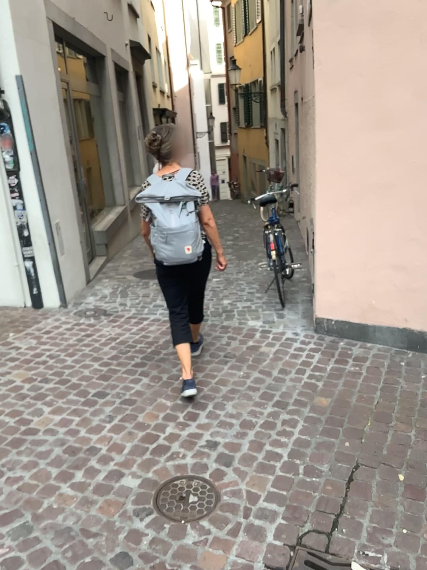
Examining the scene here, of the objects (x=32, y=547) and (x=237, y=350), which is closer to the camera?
(x=32, y=547)

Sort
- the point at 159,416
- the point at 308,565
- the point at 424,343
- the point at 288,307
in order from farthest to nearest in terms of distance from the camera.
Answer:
the point at 288,307, the point at 424,343, the point at 159,416, the point at 308,565

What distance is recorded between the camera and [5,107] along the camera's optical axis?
4506 millimetres

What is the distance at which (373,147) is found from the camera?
11.4ft

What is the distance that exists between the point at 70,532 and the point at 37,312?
111 inches

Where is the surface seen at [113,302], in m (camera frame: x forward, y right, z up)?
(4.90, -0.90, -0.16)

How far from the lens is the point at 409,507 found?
2326 millimetres

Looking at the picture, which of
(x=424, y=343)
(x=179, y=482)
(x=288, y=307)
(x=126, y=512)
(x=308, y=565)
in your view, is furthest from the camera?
(x=288, y=307)

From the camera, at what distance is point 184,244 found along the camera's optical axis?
3.02 m

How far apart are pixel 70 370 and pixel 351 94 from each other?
2556 millimetres

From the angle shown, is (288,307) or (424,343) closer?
(424,343)

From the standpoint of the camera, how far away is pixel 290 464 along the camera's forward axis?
8.59 feet

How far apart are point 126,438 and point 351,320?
6.23 ft

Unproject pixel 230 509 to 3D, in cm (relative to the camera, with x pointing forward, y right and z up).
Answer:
(235, 7, -97)

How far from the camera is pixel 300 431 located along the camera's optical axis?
2.87m

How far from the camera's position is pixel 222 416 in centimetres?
303

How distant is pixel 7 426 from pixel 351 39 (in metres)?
3.07

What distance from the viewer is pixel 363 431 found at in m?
2.84

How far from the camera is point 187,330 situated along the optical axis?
3251 mm

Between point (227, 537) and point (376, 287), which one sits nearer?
point (227, 537)

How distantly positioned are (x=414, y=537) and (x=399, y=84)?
2.50 metres

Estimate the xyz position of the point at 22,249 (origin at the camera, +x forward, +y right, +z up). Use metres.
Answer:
(4.81, -1.69, 0.32)

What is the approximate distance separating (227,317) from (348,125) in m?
1.77
